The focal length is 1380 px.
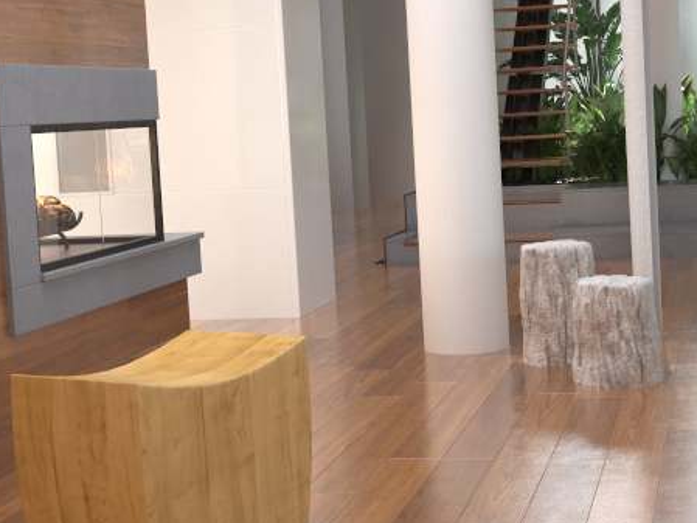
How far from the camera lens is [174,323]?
193 inches

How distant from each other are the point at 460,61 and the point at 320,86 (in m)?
1.81

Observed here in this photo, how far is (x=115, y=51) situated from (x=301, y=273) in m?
2.09

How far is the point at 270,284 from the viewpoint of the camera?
6341mm

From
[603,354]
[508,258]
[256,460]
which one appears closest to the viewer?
[256,460]

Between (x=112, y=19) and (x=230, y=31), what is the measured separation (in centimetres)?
182

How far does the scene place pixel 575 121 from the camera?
443 inches

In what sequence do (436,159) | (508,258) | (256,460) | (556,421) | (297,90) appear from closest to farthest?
(256,460) < (556,421) < (436,159) < (297,90) < (508,258)

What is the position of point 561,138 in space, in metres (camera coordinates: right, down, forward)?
(1.55, -0.90, 9.95)

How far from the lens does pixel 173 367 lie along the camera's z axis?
3.03 m

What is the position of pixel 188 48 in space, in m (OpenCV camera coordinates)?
(-0.72, -0.97, 6.31)

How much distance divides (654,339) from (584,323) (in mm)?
230

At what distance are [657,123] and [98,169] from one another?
532cm

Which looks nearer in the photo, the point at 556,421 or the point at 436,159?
the point at 556,421

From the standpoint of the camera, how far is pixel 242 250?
6.36 metres

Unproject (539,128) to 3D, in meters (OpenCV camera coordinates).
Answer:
(1.41, -0.98, 10.03)

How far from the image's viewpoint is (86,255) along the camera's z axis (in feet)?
13.9

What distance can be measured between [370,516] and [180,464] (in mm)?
598

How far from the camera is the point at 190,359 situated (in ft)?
10.1

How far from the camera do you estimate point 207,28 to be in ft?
20.6

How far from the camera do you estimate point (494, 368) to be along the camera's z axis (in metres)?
4.81

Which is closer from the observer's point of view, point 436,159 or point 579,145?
point 436,159

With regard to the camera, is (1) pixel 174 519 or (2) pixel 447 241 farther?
(2) pixel 447 241
